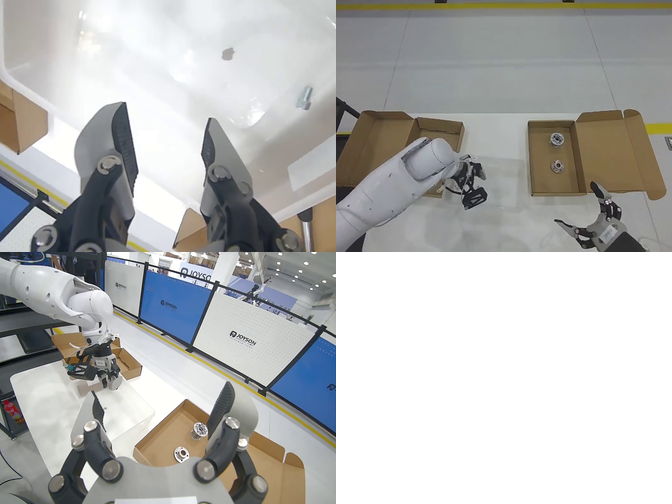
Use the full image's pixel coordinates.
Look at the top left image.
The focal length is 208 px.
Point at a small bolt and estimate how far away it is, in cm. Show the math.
Pixel: (305, 97)
Endpoints: (302, 109), (307, 85)
Apparent size = √((307 − 302)² + (109 − 85)²) = 25 px
True size ≈ 2.3 cm
Distance from the camera = focal length × true size ÷ apparent size = 208 × 2.3 ÷ 25 = 19.1 cm
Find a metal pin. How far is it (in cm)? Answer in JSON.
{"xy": [308, 236], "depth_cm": 26.7}
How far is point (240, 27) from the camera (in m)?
0.188
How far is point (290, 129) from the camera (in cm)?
21.8
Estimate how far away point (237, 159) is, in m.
0.103
